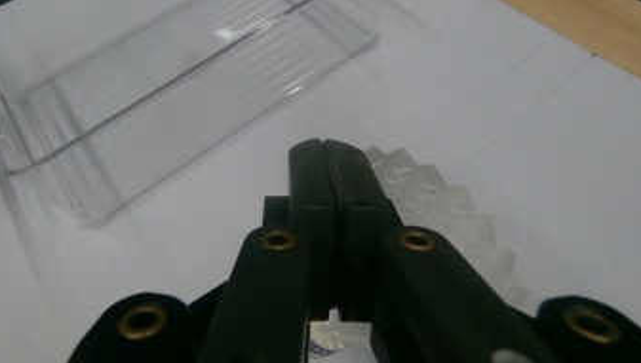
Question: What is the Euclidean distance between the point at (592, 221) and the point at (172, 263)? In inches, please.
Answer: Just about 9.7in.

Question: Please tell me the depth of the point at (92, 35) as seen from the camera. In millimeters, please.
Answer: It's roughly 341mm from the lens.

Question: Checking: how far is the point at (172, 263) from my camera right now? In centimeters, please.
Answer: Depth: 24.6cm.

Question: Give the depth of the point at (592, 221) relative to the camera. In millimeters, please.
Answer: The depth is 249mm.

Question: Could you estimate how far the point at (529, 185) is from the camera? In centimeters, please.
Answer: It's roughly 26.1cm from the lens.

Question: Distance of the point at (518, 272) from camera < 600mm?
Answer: Yes.

